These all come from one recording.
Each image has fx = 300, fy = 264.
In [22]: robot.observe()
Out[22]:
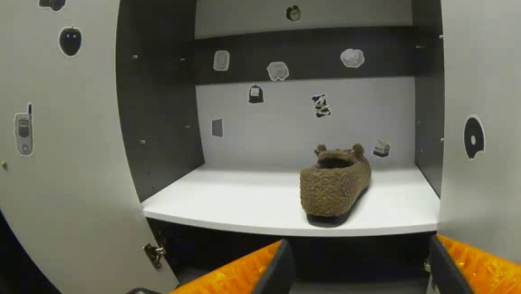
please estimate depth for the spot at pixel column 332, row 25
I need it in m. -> 0.549
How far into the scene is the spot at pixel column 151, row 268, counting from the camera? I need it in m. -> 0.464
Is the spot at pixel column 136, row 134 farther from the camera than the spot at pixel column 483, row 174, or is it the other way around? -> spot at pixel column 136, row 134
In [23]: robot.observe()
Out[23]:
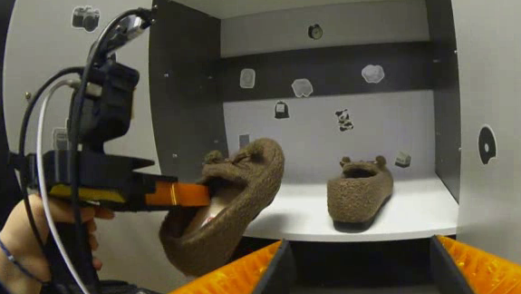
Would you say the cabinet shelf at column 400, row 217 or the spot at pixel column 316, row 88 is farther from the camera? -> spot at pixel column 316, row 88
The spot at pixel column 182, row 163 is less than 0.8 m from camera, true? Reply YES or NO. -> YES
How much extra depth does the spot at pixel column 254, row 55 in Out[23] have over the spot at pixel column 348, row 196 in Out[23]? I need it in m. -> 0.284
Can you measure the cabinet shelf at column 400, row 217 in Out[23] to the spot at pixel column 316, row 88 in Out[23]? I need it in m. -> 0.374
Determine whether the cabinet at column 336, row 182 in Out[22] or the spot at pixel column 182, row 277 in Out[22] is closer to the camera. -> cabinet at column 336, row 182 in Out[22]
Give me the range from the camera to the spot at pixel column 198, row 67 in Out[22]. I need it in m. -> 0.668
